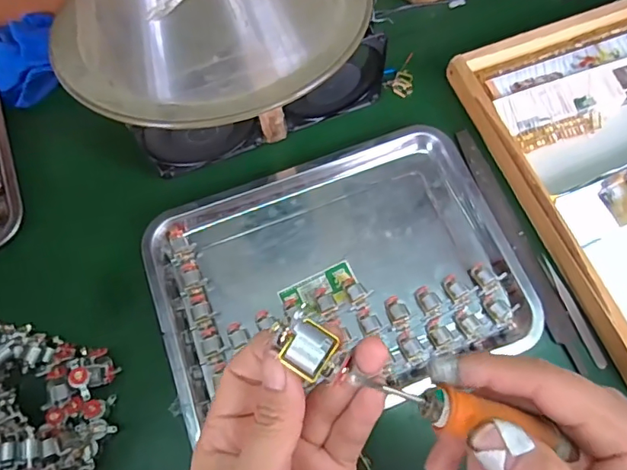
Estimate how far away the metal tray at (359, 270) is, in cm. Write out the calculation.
Edge pixels: (165, 349), (503, 232)
Actual span ~ 36.8 cm
Apparent span = sqrt((503 - 165)**2 + (349 - 232)**2) = 358 px
Focal length ~ 500 px
Distance from the camera = focal length * actual span / apparent span = 500 * 36.8 / 358 = 51.4 cm
